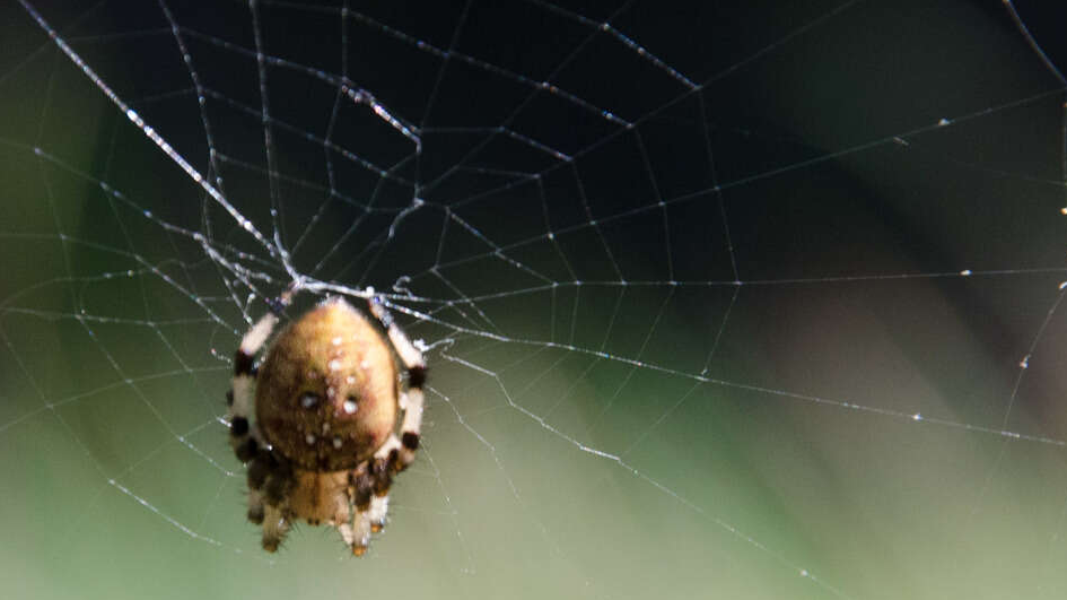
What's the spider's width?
1.0 centimeters
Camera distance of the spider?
9.5 centimeters
